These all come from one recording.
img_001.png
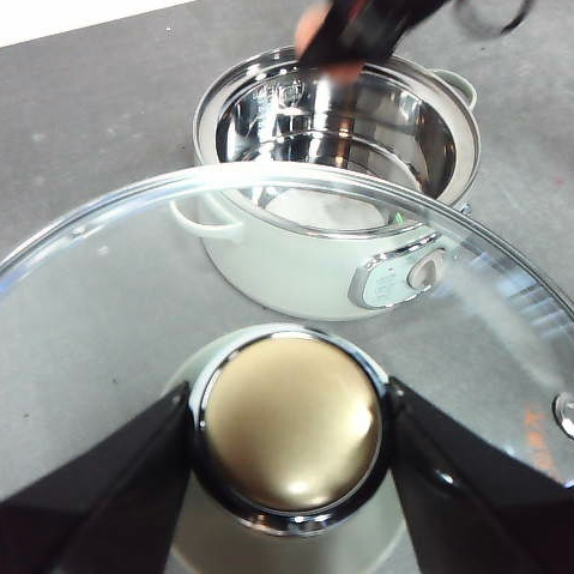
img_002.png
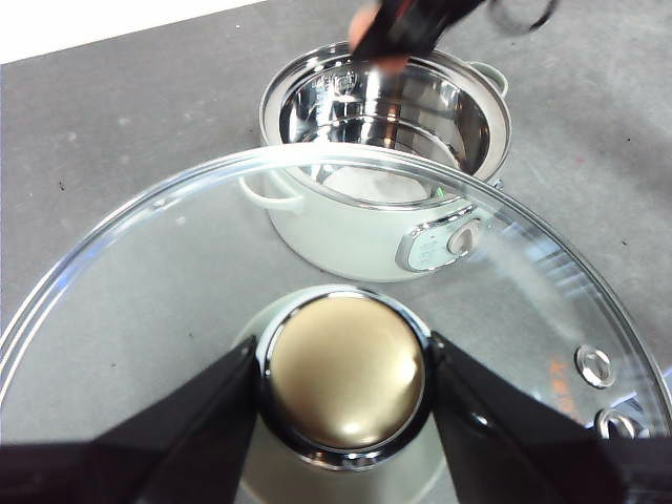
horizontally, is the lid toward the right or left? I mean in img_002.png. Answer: left
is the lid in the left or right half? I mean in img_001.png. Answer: left
